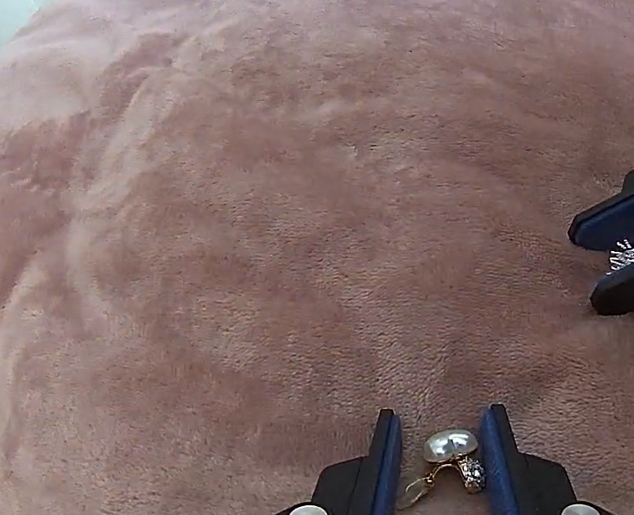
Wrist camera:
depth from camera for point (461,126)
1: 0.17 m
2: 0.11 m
1
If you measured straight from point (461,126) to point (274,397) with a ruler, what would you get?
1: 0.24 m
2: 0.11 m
2
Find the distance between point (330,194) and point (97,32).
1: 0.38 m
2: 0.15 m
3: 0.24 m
3
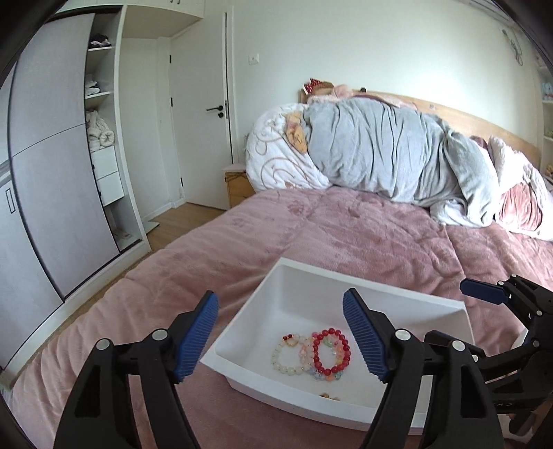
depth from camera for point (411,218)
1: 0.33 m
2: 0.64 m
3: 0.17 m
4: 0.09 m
2
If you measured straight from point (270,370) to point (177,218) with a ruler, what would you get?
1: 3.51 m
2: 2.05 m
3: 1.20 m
2
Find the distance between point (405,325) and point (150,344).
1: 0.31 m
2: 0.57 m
1
